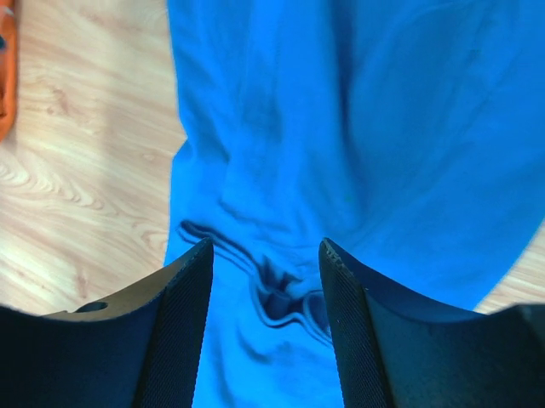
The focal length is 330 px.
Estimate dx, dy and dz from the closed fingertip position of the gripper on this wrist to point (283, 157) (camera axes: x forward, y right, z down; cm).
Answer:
(4.8, 1.0, -4.7)

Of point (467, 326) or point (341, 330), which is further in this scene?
point (341, 330)

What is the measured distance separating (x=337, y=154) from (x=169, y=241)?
14.8 centimetres

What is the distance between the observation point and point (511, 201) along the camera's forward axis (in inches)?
6.45

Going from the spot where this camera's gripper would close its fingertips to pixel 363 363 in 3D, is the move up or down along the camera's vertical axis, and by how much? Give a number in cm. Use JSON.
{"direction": "down", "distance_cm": 1.9}

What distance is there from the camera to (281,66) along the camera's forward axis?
0.186 meters

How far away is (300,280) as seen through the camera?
21.9 centimetres

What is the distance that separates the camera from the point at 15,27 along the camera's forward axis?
0.935ft

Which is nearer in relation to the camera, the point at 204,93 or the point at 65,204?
the point at 204,93

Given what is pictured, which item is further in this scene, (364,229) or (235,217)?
(235,217)

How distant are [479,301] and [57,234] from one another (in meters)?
0.367

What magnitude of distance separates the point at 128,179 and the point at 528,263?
0.283 meters

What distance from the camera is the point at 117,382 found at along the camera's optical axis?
2.34 inches

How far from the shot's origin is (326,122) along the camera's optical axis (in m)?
0.174

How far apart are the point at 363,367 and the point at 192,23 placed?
0.207 meters

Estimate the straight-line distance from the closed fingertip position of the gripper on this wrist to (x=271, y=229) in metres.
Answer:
0.067

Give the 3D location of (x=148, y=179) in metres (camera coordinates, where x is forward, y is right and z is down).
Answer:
(0.268, -0.098, -0.019)

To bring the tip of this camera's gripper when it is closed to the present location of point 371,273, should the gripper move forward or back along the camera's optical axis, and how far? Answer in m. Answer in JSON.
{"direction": "back", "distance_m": 0.048}

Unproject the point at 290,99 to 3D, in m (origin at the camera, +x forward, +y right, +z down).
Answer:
(0.184, 0.012, -0.058)

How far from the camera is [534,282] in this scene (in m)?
0.177

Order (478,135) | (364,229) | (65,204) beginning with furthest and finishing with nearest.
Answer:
(65,204), (364,229), (478,135)

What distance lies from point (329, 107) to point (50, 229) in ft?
1.033

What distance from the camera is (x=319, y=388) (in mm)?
224

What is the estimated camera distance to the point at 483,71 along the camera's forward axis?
15.4 cm

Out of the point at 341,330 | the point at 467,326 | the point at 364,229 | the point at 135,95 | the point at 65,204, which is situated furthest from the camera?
the point at 65,204

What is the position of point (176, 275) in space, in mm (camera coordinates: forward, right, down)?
(99, -28, 22)

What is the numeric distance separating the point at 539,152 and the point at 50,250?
0.413 metres
